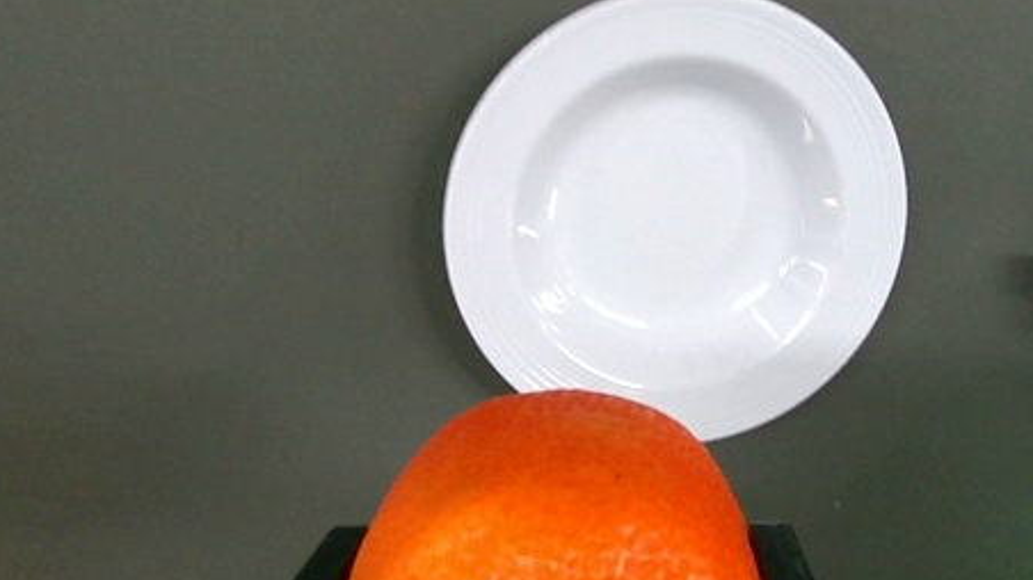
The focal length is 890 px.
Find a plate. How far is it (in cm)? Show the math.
Location: (675, 192)
Edge pixels: (458, 144), (897, 262)
Apparent size = √((897 − 458)² + (262 − 144)²) = 455 px
Real size ≈ 21.9 cm
Distance = focal length × real size / apparent size = 890 × 21.9 / 455 = 42.8 cm
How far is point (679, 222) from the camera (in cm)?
44.1
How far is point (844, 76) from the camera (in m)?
0.405
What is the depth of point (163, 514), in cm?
44.9
